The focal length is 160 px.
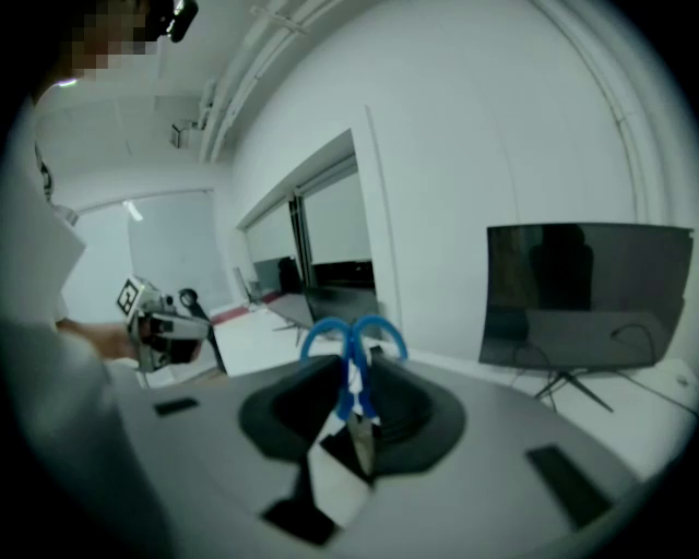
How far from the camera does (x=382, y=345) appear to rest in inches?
26.99

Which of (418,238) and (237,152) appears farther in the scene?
(237,152)

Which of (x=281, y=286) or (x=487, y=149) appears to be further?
(x=281, y=286)

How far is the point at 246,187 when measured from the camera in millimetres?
1501

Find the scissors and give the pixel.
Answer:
(353, 355)

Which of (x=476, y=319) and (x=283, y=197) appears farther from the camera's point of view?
(x=283, y=197)

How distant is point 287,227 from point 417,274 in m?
1.195

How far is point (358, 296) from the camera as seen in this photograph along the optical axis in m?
0.718

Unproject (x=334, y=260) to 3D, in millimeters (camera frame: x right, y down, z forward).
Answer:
(-133, -102, 1148)

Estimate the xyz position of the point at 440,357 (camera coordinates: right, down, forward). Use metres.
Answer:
(0.331, 0.315, 0.548)

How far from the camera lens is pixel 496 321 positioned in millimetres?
309

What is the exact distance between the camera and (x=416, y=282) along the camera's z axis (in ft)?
2.094

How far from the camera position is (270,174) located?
1120 millimetres

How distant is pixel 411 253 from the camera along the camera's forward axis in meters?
0.627

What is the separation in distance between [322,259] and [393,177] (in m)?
0.793

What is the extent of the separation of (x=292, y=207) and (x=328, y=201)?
1.346 feet

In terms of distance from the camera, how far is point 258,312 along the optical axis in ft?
4.642

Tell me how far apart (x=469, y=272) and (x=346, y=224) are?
735 mm
